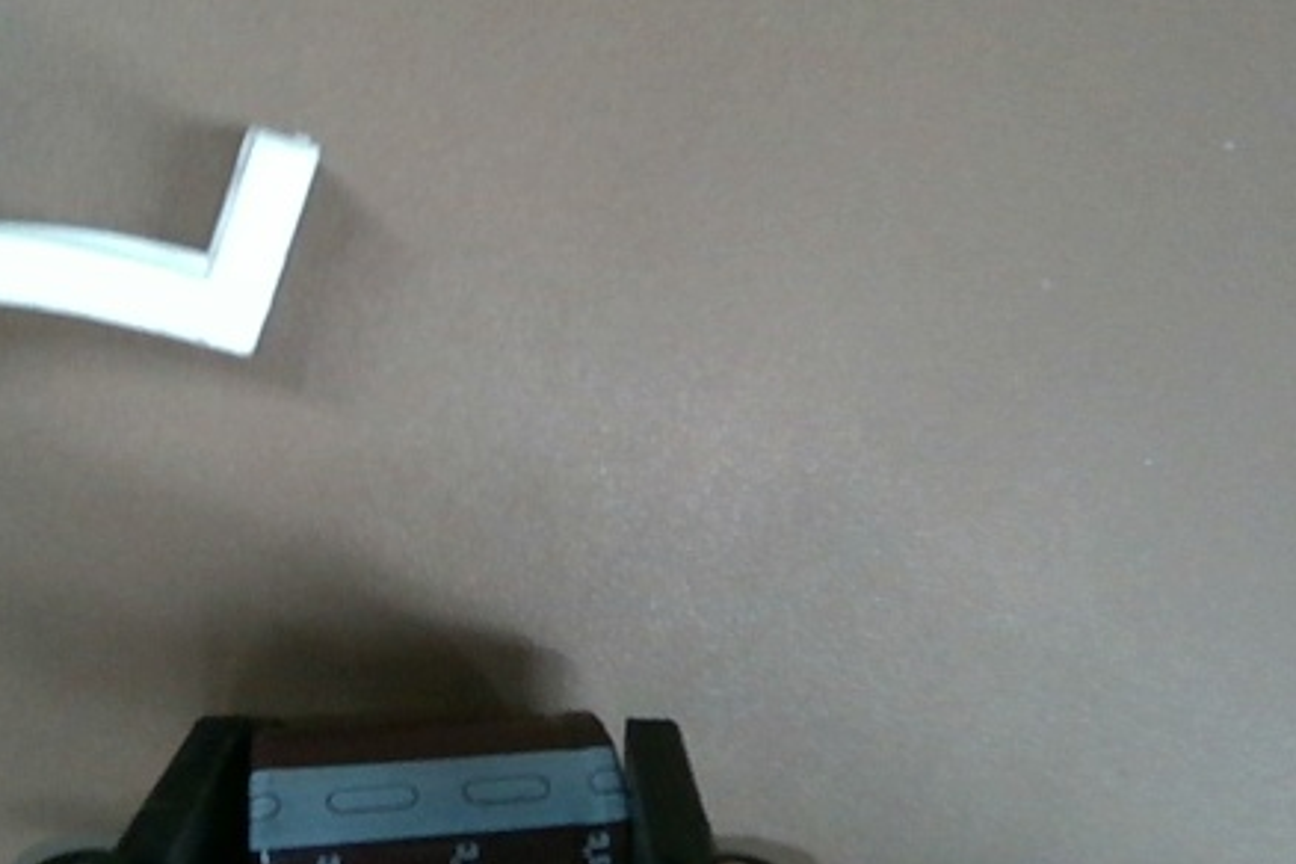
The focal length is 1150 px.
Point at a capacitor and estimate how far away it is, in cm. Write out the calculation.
Location: (409, 844)
Edge pixels: (250, 852), (625, 832)
Apparent size = sqrt((625 - 250)^2 + (852 - 832)^2) = 376 px
Real size ≈ 4.3 cm
Distance = focal length * real size / apparent size = 1150 * 4.3 / 376 = 13.2 cm
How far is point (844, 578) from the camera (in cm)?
17.8
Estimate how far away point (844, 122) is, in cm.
17.2
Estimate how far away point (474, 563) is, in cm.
16.1
